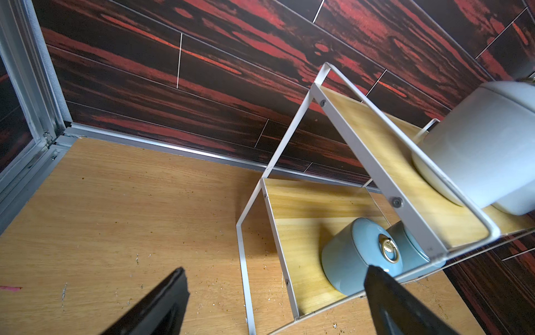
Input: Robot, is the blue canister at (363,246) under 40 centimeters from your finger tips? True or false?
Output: True.
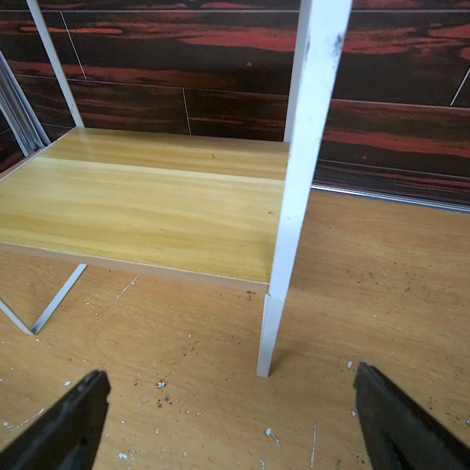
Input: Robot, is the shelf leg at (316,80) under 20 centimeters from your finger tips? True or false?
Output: True.
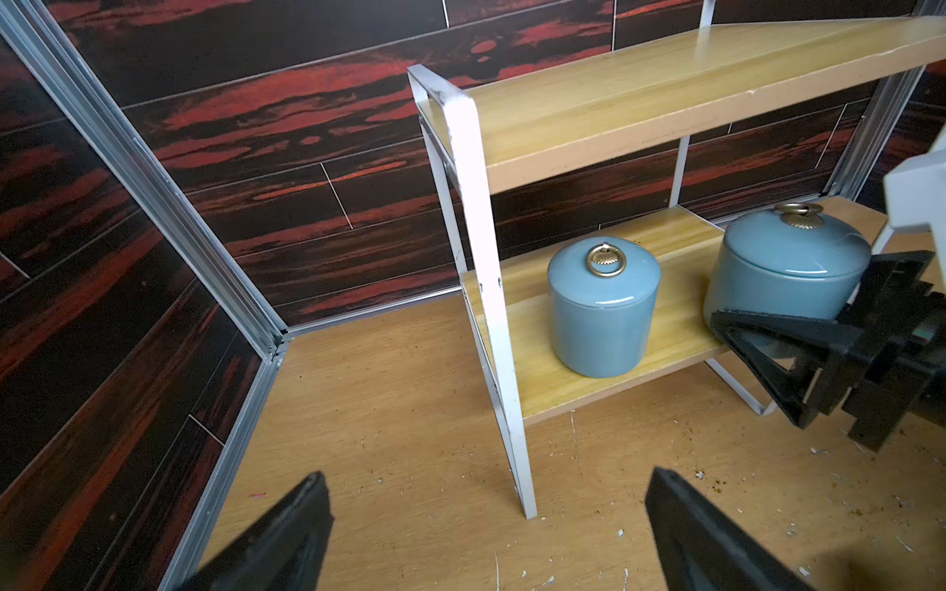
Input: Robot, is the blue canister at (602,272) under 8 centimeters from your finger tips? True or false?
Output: False.
